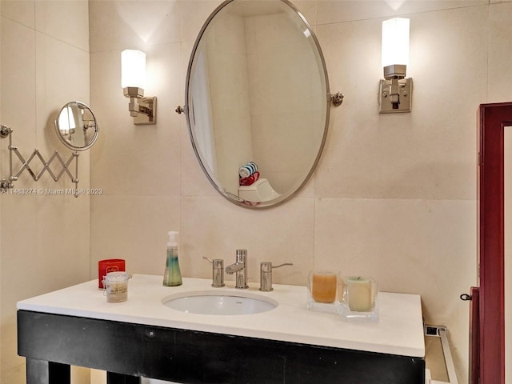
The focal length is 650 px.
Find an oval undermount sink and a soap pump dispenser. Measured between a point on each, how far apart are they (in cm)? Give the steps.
Oval undermount sink: at (219, 303), depth ≈ 246.4 cm
Soap pump dispenser: at (172, 262), depth ≈ 252.0 cm
Gap across the image ≈ 23.6 cm
Depth gap = 252.0 − 246.4 = 5.6 cm
Total distance = √(gap across the image² + depth gap²) = √(23.6² + 5.6²) = 24.3 cm
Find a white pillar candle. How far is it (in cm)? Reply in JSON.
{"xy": [359, 294], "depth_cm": 206.8}
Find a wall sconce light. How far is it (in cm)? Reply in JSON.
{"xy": [395, 67], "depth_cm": 228.8}
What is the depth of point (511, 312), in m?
2.12
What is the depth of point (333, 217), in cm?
250.4
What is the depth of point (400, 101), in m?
2.38
